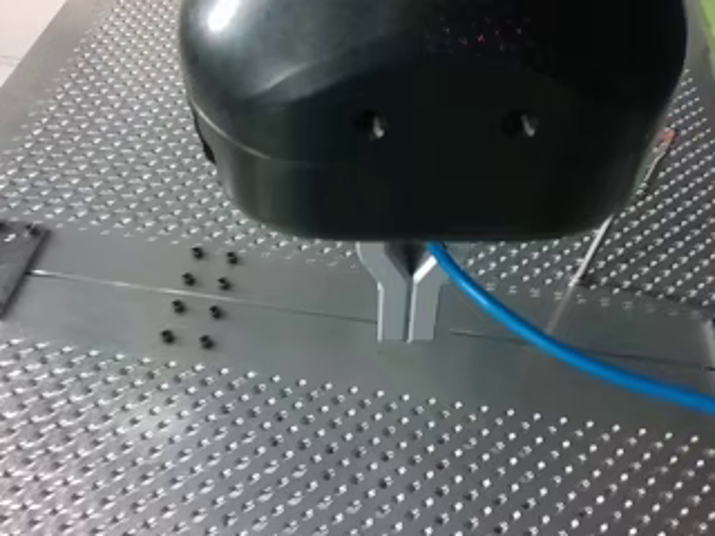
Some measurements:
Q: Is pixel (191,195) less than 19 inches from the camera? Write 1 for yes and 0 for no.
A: 0
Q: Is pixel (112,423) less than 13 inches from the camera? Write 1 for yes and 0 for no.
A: 0
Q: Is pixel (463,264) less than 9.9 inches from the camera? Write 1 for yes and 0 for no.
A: 0
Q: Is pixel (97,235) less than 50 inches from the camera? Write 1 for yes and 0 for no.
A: 1
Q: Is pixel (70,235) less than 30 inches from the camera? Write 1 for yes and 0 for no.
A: 1
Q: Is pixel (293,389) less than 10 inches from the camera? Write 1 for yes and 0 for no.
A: 0
